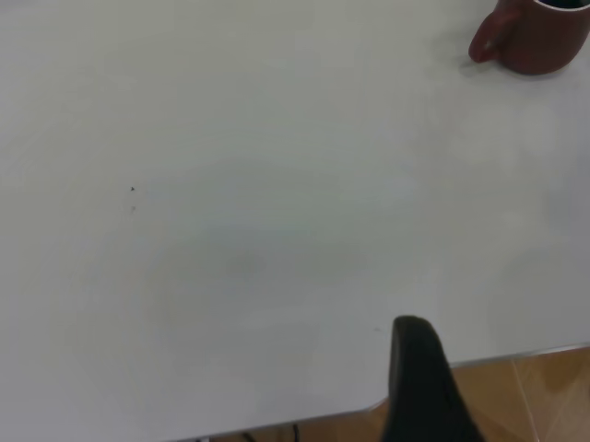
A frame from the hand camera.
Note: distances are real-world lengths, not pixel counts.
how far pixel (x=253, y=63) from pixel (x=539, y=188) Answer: about 31.0 centimetres
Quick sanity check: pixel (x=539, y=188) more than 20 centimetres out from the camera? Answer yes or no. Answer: yes
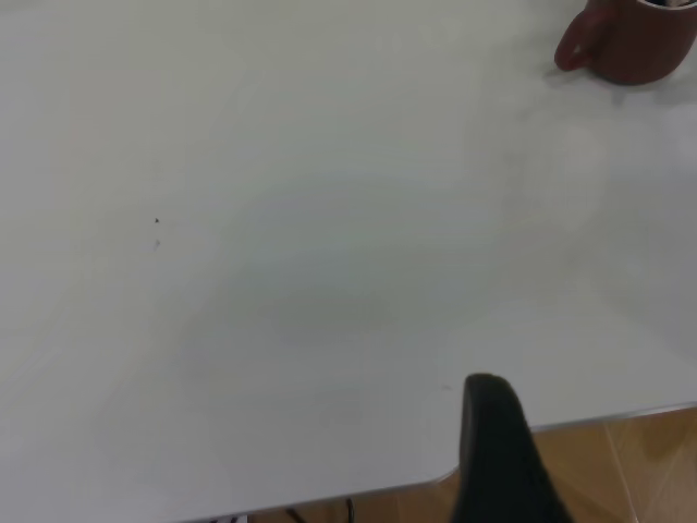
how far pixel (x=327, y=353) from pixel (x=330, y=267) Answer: about 6.9 centimetres
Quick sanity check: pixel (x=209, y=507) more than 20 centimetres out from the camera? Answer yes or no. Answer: yes
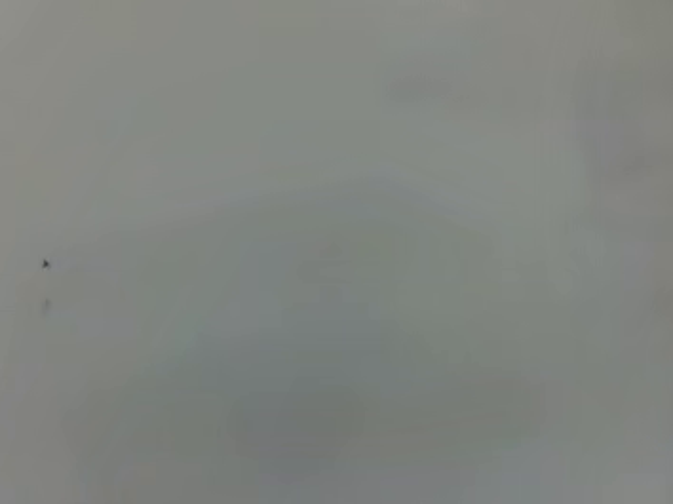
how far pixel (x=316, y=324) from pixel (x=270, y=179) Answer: about 8.0 centimetres
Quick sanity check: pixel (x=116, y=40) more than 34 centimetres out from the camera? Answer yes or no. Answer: yes
